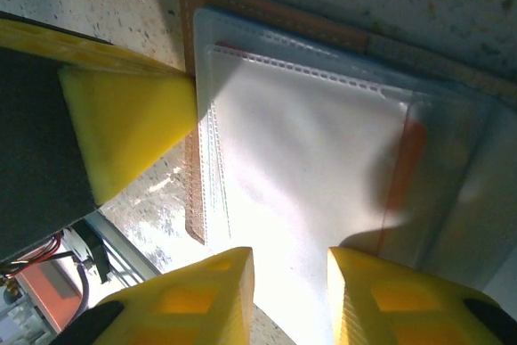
* **sensor-to-red strip at pixel x=404, y=167 distance:** 7.0 cm
* **L/R of the red strip at pixel x=404, y=167 w.r.t. gripper:** right
* **Cam view up-or-down from the tool axis for the red strip at pixel x=404, y=167:** up
